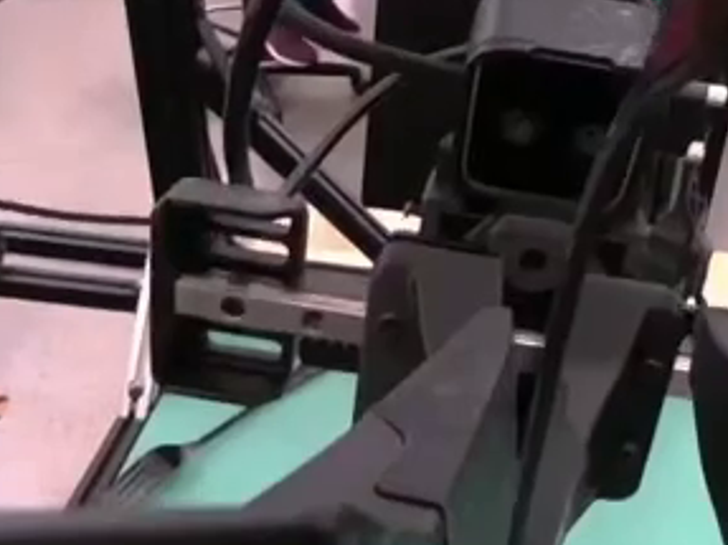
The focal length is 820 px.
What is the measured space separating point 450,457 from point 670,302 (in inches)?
5.16

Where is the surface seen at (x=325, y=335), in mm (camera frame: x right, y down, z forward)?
(-9, 16, 220)

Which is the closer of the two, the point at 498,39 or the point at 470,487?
the point at 470,487

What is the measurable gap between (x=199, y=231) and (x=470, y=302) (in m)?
0.073

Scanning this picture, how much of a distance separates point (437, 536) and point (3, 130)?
2701 mm

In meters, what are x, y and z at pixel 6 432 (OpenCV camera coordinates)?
(-0.651, 0.294, 1.700)

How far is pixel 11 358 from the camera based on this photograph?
186.7 cm

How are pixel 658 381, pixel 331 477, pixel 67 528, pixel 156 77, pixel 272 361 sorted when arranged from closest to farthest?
pixel 67 528 → pixel 331 477 → pixel 658 381 → pixel 272 361 → pixel 156 77

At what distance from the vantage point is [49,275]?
29.61 inches

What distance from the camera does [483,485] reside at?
83 mm

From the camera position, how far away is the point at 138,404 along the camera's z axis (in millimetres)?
642

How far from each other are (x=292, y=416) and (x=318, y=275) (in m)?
0.429

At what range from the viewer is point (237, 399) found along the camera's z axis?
239 mm

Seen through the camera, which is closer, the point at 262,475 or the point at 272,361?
the point at 272,361

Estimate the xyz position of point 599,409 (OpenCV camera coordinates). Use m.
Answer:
(0.050, 0.029, 0.172)

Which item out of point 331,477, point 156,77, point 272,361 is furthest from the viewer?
point 156,77

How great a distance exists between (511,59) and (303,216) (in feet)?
0.218

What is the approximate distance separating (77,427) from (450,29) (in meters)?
1.071

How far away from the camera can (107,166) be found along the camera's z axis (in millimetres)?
2377

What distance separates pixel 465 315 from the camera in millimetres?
192

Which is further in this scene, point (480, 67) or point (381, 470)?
point (480, 67)

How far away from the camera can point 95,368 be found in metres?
1.822

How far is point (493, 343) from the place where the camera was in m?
0.096
